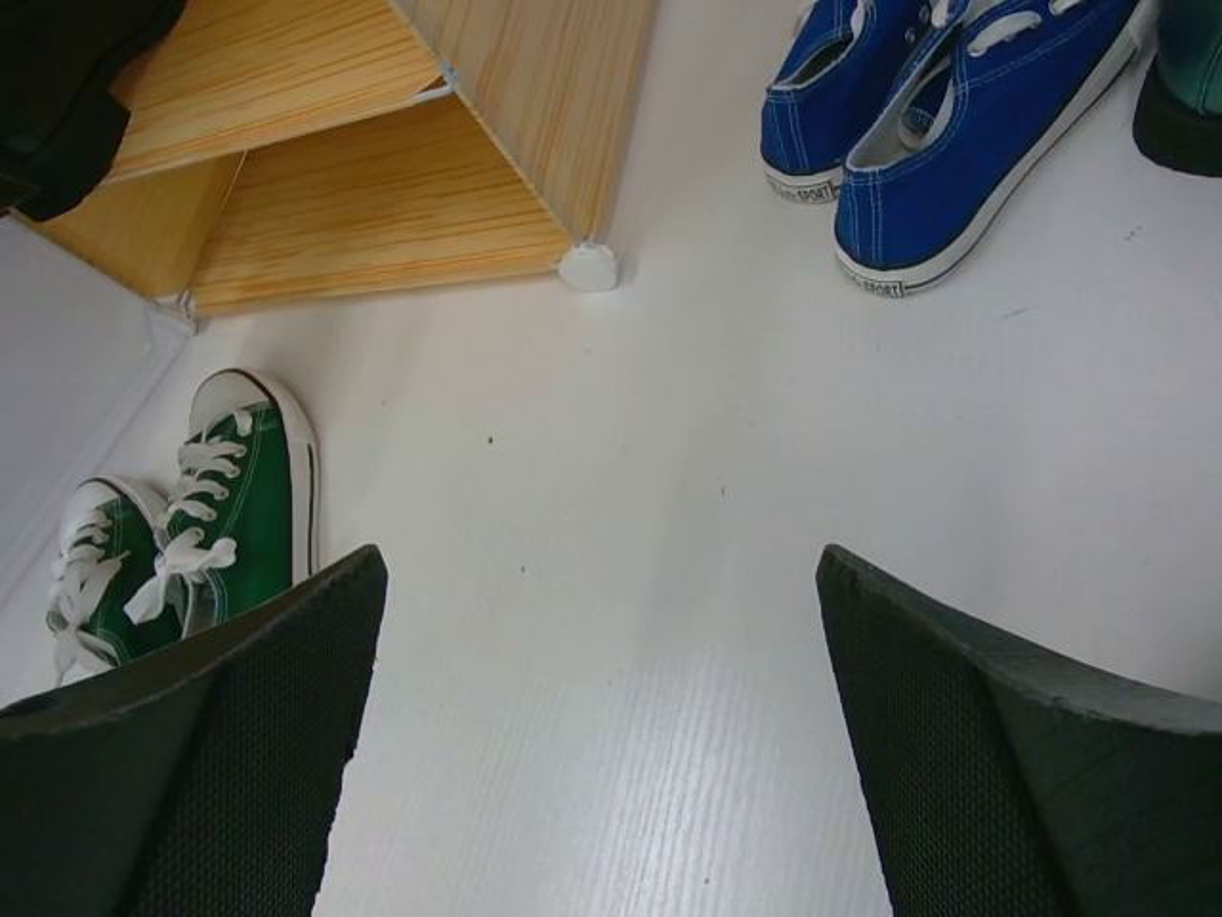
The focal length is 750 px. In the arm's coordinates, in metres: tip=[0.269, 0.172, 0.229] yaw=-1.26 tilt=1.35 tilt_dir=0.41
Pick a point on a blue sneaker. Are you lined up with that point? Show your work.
Blue sneaker: pixel (1020, 65)
Where the gripper would land, going straight down: (810, 708)
Error right in the picture ≈ 0.147 m
Error up in the picture ≈ 0.276 m
Picture right, in the arm's axes = (cos(yaw), sin(yaw)) = (cos(-1.26), sin(-1.26)) = (0.306, -0.952)
Picture up, in the arm's axes = (-sin(yaw), cos(yaw)) = (0.952, 0.306)
Move = error right · picture right + error up · picture up = 0.147 · (0.306, -0.952) + 0.276 · (0.952, 0.306) = (0.308, -0.055) m
Target = tip + move = (0.269, 0.172) + (0.308, -0.055) = (0.577, 0.117) m
Distance to move = √(0.308² + (-0.055)²) = 0.313 m
Lined up (within 0.02 m)? 0.313 ≥ 0.02, so no
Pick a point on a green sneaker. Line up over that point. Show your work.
Green sneaker: pixel (239, 524)
Where the gripper would land, going straight down: (810, 708)
Error right in the picture ≈ -0.321 m
Error up in the picture ≈ 0.122 m
Picture right, in the arm's axes = (cos(yaw), sin(yaw)) = (cos(-1.26), sin(-1.26)) = (0.306, -0.952)
Picture up, in the arm's axes = (-sin(yaw), cos(yaw)) = (0.952, 0.306)
Move = error right · picture right + error up · picture up = -0.321 · (0.306, -0.952) + 0.122 · (0.952, 0.306) = (0.018, 0.343) m
Target = tip + move = (0.269, 0.172) + (0.018, 0.343) = (0.287, 0.515) m
Distance to move = √(0.018² + 0.343²) = 0.343 m
Already lined up (within 0.02 m)? 0.343 ≥ 0.02, so no
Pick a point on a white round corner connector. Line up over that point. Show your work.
White round corner connector: pixel (587, 268)
Where the gripper would land, going straight down: (810, 708)
Error right in the picture ≈ -0.096 m
Error up in the picture ≈ 0.260 m
Picture right, in the arm's axes = (cos(yaw), sin(yaw)) = (cos(-1.26), sin(-1.26)) = (0.306, -0.952)
Picture up, in the arm's axes = (-sin(yaw), cos(yaw)) = (0.952, 0.306)
Move = error right · picture right + error up · picture up = -0.096 · (0.306, -0.952) + 0.260 · (0.952, 0.306) = (0.218, 0.171) m
Target = tip + move = (0.269, 0.172) + (0.218, 0.171) = (0.487, 0.343) m
Distance to move = √(0.218² + 0.171²) = 0.277 m
Already lined up (within 0.02 m)? 0.277 ≥ 0.02, so no
